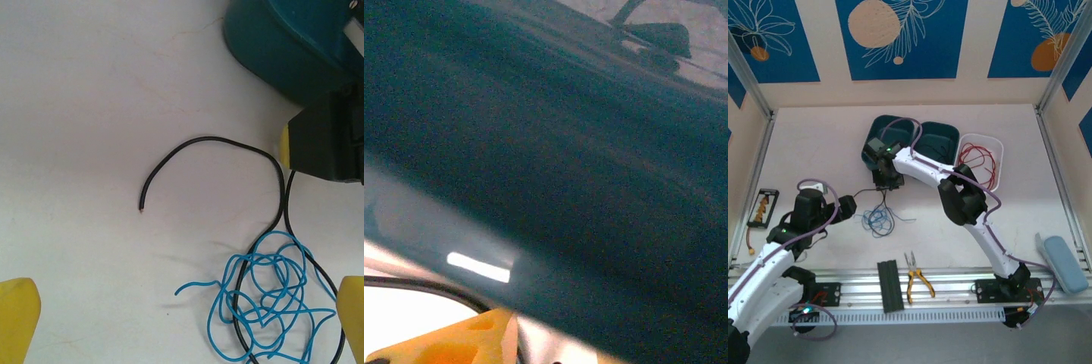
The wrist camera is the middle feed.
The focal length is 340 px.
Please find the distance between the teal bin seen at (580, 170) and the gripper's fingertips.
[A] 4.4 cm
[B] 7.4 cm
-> [A] 4.4 cm
